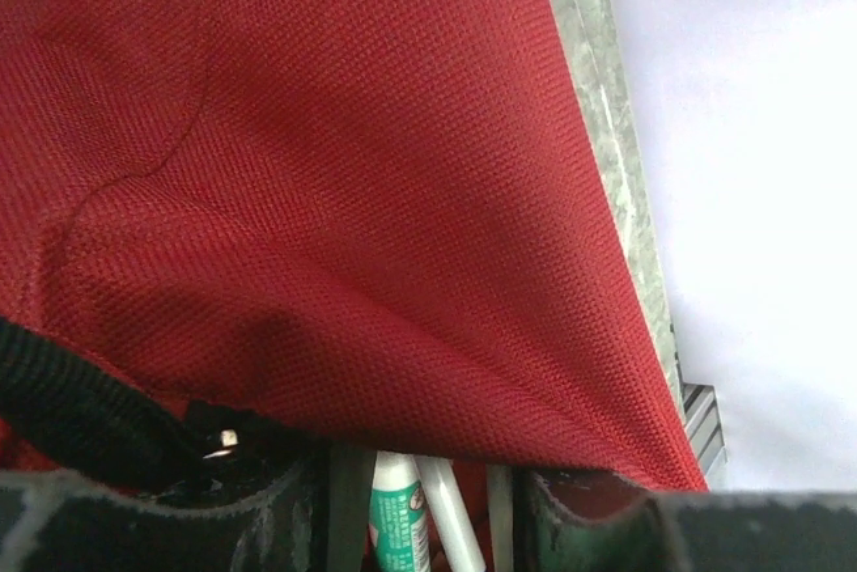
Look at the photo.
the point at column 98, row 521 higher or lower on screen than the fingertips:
lower
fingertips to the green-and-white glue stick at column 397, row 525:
53 mm
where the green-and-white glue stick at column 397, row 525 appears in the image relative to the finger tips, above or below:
below
